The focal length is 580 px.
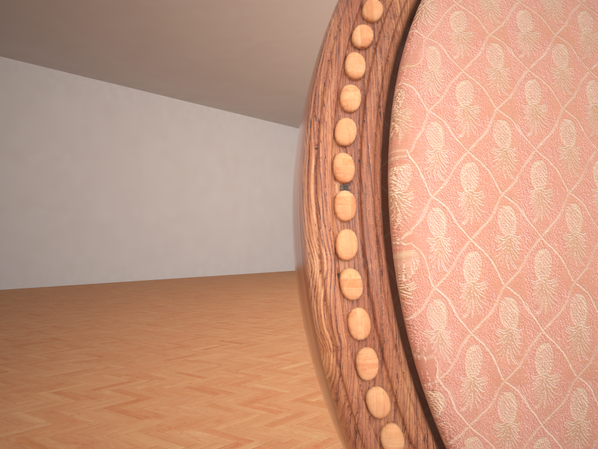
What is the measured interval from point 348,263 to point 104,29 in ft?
31.3

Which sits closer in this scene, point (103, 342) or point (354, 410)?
point (354, 410)

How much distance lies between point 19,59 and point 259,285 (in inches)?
227

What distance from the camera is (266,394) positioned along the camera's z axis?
2771 millimetres

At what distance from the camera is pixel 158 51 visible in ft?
32.1

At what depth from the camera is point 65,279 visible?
1075cm

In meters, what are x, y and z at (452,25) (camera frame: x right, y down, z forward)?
(0.06, -0.08, 0.22)

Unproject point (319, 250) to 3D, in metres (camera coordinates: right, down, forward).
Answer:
(0.01, 0.01, 0.21)

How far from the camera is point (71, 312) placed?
6304 millimetres

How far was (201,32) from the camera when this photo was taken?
8.96m

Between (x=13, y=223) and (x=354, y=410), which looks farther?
(x=13, y=223)

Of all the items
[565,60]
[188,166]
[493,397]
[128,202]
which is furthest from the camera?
[188,166]

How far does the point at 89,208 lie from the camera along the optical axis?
11.2 metres

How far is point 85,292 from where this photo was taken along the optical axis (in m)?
9.04

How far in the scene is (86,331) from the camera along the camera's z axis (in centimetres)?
489

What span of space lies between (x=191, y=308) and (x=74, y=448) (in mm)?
4604

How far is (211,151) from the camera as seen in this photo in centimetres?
1374

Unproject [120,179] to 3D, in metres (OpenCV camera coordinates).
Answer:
(-3.63, -0.92, 11.75)

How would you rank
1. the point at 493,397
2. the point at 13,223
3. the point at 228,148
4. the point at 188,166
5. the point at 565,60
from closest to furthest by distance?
the point at 493,397
the point at 565,60
the point at 13,223
the point at 188,166
the point at 228,148

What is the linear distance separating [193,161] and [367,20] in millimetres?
13348

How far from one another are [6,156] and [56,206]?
1.22 metres

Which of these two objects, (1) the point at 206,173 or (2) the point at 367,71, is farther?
(1) the point at 206,173

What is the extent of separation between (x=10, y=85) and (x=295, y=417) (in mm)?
9724
